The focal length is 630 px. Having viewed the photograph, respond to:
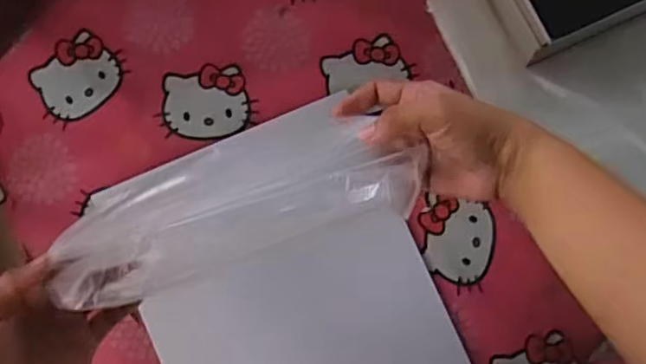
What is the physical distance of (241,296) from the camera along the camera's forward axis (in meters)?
0.59

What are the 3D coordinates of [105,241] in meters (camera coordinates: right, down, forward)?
(-0.146, 0.040, 0.422)

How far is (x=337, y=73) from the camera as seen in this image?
0.59 meters

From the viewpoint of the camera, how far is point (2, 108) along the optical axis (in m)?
0.59

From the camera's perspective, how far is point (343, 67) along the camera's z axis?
23.25 inches

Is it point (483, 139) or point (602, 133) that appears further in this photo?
point (602, 133)

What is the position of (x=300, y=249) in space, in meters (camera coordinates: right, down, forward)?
(-0.021, 0.063, 0.594)

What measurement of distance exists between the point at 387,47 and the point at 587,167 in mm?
257

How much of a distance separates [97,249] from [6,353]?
87 mm

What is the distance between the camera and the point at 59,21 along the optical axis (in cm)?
59.5

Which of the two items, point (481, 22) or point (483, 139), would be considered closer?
point (483, 139)

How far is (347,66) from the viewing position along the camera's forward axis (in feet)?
1.94

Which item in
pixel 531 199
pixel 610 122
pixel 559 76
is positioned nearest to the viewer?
pixel 531 199

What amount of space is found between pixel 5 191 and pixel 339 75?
1.059 feet

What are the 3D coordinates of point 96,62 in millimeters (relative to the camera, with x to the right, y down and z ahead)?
(-213, -112, 593)

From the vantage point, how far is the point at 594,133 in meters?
0.55

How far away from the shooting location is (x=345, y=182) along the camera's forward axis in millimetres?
419

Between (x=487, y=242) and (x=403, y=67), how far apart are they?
180 mm

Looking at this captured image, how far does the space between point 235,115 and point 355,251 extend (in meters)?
0.17

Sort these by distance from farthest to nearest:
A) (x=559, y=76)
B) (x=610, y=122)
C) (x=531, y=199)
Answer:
1. (x=559, y=76)
2. (x=610, y=122)
3. (x=531, y=199)

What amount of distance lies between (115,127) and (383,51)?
0.26 metres

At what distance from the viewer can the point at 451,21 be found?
59.1cm

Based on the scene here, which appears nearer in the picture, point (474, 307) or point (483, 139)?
point (483, 139)
